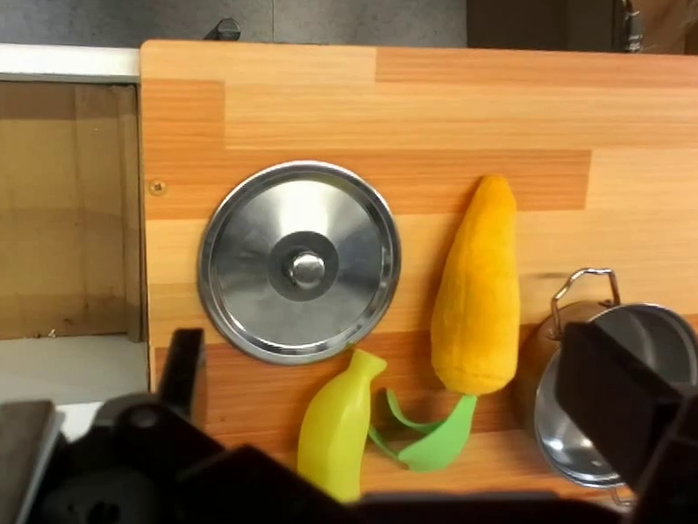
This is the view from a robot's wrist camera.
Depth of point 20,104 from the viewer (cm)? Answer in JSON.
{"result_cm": 34.0}
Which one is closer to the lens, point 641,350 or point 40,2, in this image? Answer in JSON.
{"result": "point 641,350"}
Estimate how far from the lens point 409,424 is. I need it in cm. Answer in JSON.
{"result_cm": 32.6}
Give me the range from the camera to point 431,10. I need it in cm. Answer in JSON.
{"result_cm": 88.4}
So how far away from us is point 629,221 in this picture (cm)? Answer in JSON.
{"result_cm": 36.5}
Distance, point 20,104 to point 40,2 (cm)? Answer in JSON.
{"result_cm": 49.6}
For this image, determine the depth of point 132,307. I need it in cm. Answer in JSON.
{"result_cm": 38.9}
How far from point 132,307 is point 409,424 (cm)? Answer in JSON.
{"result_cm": 18.3}
